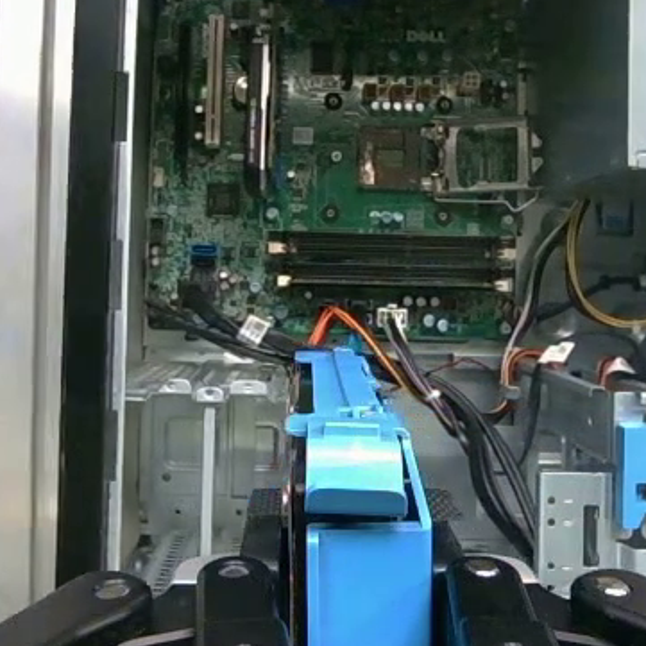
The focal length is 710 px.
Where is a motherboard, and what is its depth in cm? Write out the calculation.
Position in the image: (342, 160)
Edges: (331, 303), (349, 3)
Size in the image = √((349 - 331)² + (303 - 3)²) = 301 px
Real size ≈ 20.1 cm
Distance = focal length × real size / size in the image = 710 × 20.1 / 301 = 47.4 cm
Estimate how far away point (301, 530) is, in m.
0.130
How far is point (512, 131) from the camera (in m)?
0.465
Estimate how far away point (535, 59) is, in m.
0.471
